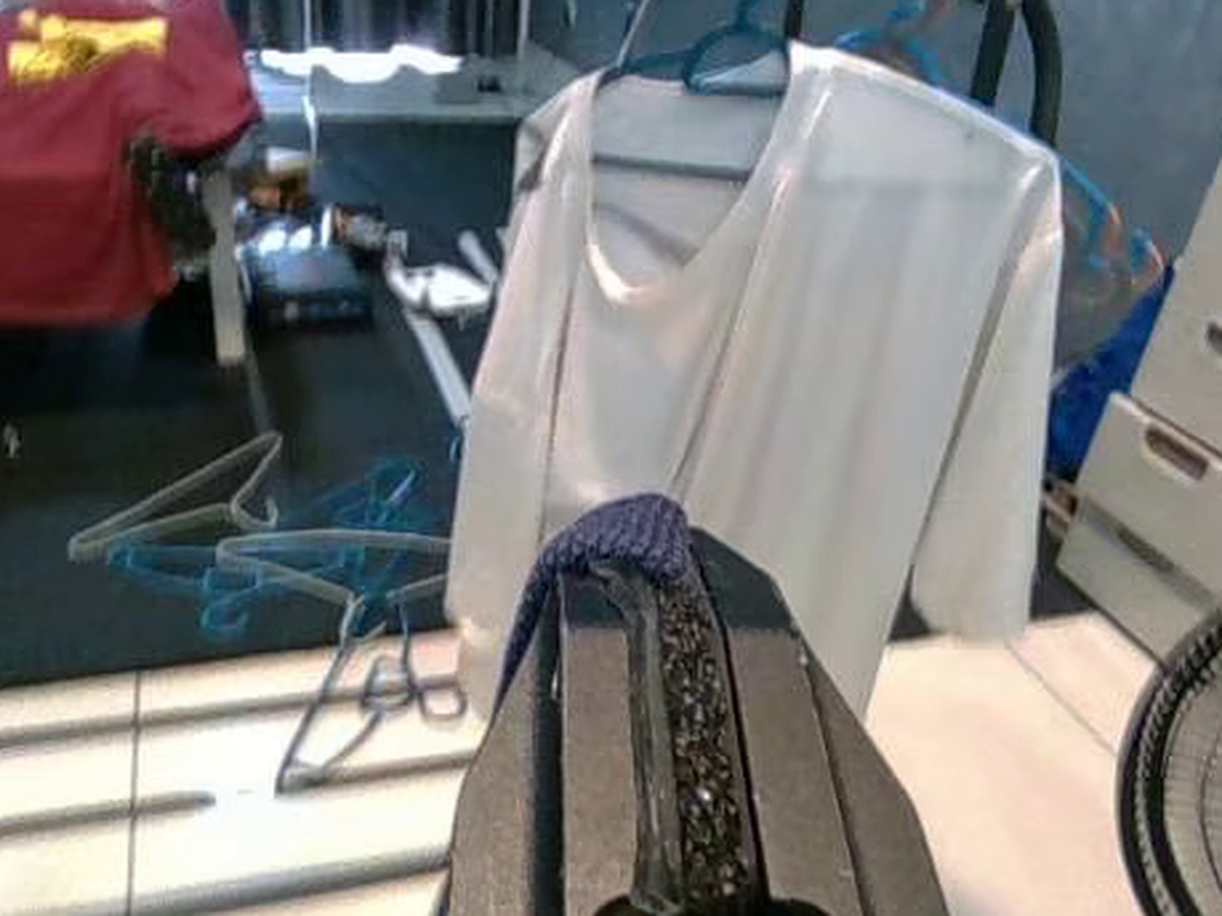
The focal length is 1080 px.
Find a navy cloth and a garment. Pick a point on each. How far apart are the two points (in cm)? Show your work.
Navy cloth: pixel (637, 531), depth ~ 9.3 cm
Garment: pixel (805, 355), depth ~ 55.6 cm
Gap across the image ~ 13.9 cm
Depth gap = 55.6 - 9.3 = 46.3 cm
Distance = sqrt(gap across the image**2 + depth gap**2) = sqrt(13.9**2 + 46.3**2) = 48.3 cm
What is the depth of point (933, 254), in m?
0.509
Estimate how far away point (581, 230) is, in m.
0.627
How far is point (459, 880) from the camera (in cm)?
7.1
